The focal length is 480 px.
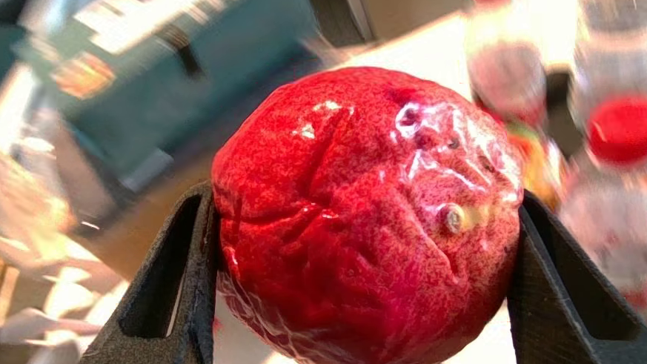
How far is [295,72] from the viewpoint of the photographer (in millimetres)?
503

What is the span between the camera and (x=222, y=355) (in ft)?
1.598

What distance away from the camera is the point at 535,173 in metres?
0.393

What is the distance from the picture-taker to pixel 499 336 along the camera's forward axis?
39.4 centimetres

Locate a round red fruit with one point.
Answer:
[362, 222]

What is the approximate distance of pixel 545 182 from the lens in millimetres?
392
